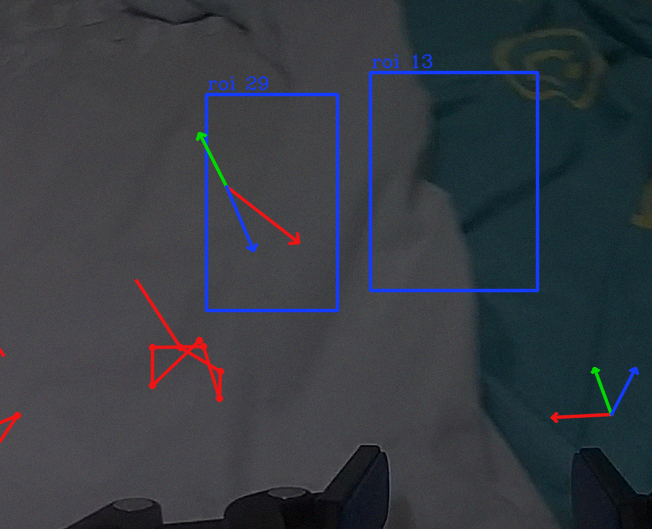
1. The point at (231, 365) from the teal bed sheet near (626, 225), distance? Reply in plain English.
The vector from the point at (231, 365) to the teal bed sheet near (626, 225) has a length of 0.190 meters.
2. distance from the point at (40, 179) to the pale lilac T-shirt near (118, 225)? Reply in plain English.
A string stretched from the point at (40, 179) to the pale lilac T-shirt near (118, 225) would measure 0.066 meters.
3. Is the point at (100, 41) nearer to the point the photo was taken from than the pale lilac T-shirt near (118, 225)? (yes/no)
no
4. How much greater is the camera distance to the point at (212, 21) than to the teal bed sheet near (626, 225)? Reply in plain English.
The distance from the camera to the point at (212, 21) minus the distance to the teal bed sheet near (626, 225) comes out to 0.146 meters.
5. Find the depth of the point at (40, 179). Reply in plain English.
The point at (40, 179) appears at a camera distance of 0.343 meters.
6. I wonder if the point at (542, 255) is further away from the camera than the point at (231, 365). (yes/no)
yes
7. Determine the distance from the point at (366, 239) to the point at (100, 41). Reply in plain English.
A straight line from the point at (366, 239) to the point at (100, 41) would be 0.262 meters long.
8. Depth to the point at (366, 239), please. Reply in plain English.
Seen from the camera, the point at (366, 239) lies at a depth of 0.300 meters.
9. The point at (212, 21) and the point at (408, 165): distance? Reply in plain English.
The distance from the point at (212, 21) to the point at (408, 165) is 0.211 meters.
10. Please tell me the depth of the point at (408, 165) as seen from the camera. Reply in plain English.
The camera sees the point at (408, 165) at a depth of 0.328 meters.
